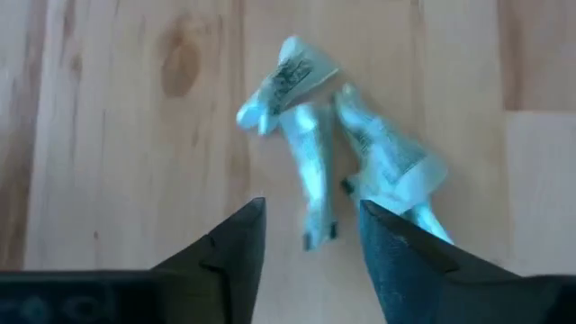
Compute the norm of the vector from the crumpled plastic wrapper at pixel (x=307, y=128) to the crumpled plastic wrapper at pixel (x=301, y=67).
1.1 inches.
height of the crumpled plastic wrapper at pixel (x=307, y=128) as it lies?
0.7 inches.
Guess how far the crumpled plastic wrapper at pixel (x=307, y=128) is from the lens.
5.0 inches.
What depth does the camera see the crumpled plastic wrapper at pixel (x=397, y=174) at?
4.8 inches.
